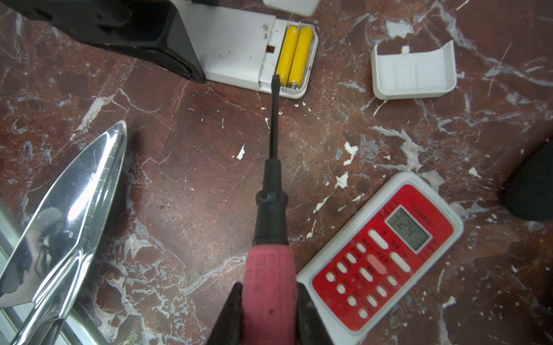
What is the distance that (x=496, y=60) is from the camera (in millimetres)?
168

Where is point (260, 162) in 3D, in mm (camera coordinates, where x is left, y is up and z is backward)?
(13, 7, -168)

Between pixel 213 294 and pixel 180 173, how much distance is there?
0.095 m

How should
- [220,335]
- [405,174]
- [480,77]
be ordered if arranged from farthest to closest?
1. [480,77]
2. [405,174]
3. [220,335]

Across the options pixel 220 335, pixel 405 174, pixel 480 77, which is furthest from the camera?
pixel 480 77

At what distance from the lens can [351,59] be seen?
17.3cm

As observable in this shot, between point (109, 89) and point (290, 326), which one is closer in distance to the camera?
point (290, 326)

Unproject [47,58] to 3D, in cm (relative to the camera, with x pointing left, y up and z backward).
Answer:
(21.8, 10.2, -18.6)

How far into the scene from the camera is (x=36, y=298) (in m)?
0.155

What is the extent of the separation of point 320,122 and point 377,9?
0.100 meters

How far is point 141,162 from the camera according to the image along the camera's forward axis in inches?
6.78

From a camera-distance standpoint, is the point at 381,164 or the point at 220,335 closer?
the point at 220,335

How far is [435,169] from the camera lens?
0.162m

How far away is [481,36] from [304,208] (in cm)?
18.6

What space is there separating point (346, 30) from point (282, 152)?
109mm

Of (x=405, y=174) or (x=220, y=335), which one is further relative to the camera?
(x=405, y=174)

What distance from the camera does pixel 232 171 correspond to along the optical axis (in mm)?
168

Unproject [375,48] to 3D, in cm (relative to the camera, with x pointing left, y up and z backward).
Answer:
(-7.3, 8.7, -15.9)

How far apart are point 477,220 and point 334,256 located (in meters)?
0.109

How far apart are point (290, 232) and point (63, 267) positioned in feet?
0.610

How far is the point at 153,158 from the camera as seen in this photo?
0.172 m

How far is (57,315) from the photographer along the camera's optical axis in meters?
0.155

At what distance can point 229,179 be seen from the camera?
0.167m
